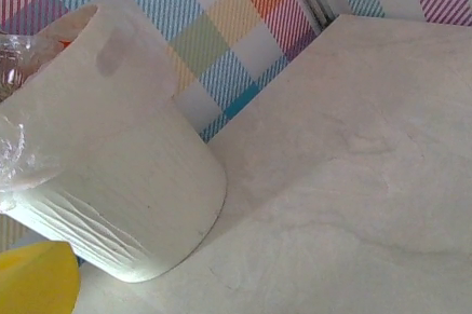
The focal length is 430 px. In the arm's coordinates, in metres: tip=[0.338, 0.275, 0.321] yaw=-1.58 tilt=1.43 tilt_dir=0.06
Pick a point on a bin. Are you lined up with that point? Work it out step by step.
Bin: pixel (90, 158)
Going straight down, the gripper lands: below the picture
Gap right in the picture ≈ -0.288 m
Gap up in the picture ≈ 0.274 m
Picture right, in the arm's axes = (cos(yaw), sin(yaw)) = (cos(-1.58), sin(-1.58)) = (-0.009, -1.000)
Picture up, in the arm's axes = (-sin(yaw), cos(yaw)) = (1.000, -0.009)
Move = gap right * picture right + gap up * picture up = -0.288 * (-0.009, -1.000) + 0.274 * (1.000, -0.009) = (0.277, 0.286) m
Target = tip + move = (0.338, 0.275) + (0.277, 0.286) = (0.615, 0.561) m
Distance to move = sqrt(0.277^2 + 0.286^2) = 0.398 m
Lined up (within 0.02 m)? 0.398 >= 0.02, so no
